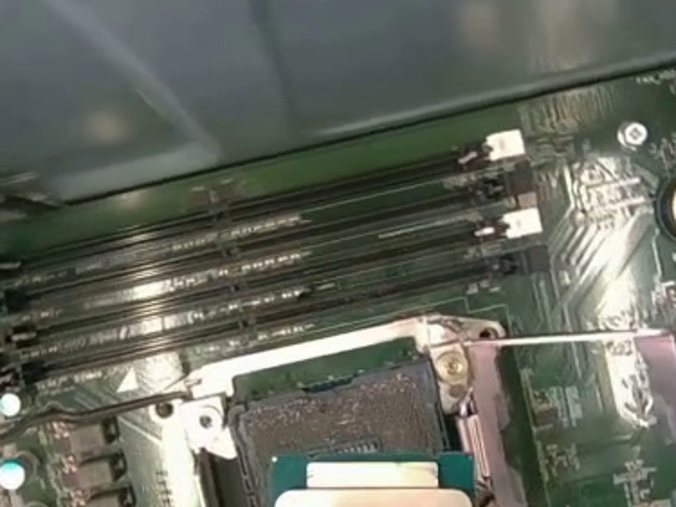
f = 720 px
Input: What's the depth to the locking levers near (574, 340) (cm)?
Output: 20.2 centimeters
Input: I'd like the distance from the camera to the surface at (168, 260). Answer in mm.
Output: 202 millimeters
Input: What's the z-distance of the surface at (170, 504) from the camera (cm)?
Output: 20.1 centimeters
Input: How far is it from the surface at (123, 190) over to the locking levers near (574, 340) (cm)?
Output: 13.5 centimeters
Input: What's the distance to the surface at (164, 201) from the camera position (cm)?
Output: 20.3 centimeters
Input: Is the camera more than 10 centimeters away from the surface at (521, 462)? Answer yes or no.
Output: yes
